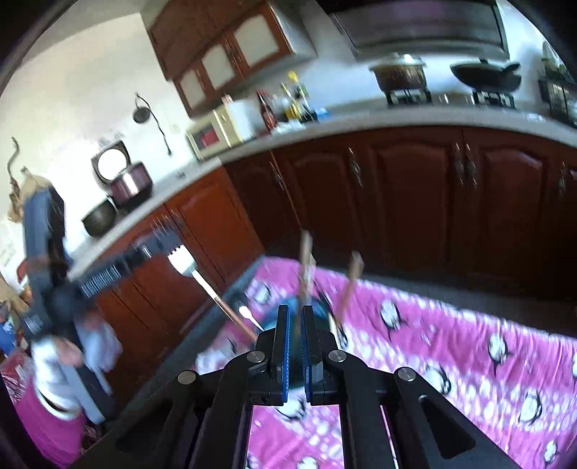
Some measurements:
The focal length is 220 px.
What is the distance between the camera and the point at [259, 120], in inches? 51.4
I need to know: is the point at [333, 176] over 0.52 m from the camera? Yes
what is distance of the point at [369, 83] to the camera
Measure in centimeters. 90.3
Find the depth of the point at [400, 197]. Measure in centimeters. 75.6
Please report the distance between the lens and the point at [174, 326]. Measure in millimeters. 1089
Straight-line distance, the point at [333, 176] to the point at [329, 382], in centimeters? 90.2
